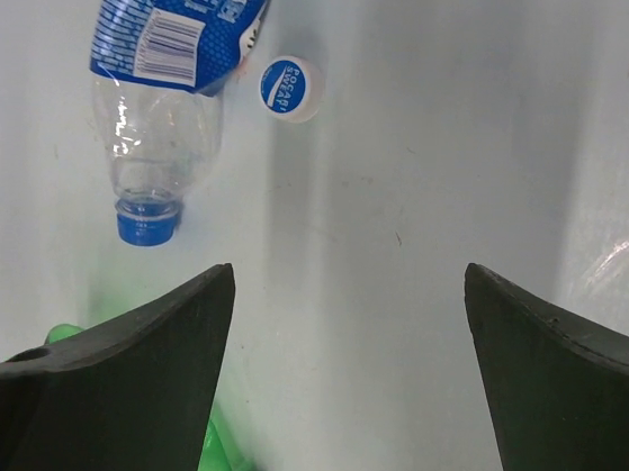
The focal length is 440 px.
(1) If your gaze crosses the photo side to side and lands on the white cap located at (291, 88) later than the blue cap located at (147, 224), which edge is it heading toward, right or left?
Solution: right
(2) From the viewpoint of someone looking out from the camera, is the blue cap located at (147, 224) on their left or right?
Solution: left
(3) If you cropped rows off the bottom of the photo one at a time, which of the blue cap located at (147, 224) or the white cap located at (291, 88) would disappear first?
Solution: the blue cap
